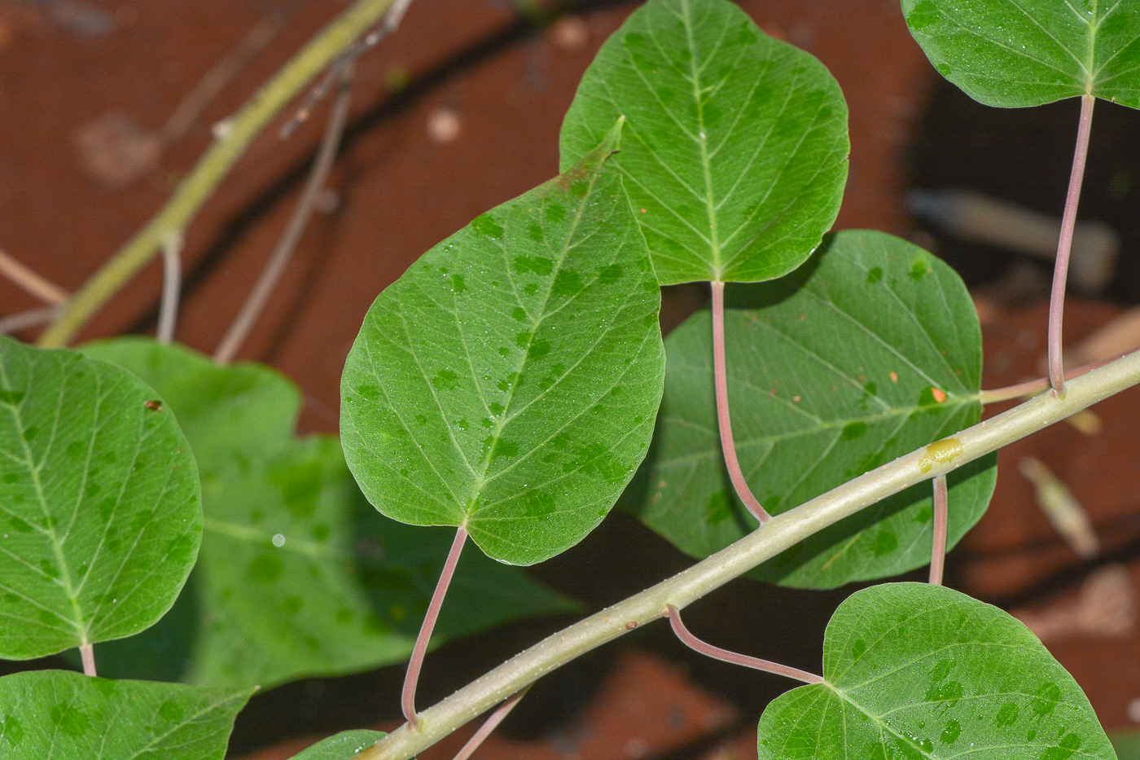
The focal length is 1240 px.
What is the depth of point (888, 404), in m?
0.173
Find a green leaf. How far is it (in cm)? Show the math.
Location: (290, 546)
Endpoints: (88, 352), (409, 649)
Size in pixels = √((409 − 88)² + (649 − 352)²) = 437 px
True size ≈ 7.8 cm
Distance from the camera = focal length × true size ÷ size in pixels = 1240 × 7.8 ÷ 437 = 22.1 cm
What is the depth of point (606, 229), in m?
0.141
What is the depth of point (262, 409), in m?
0.224
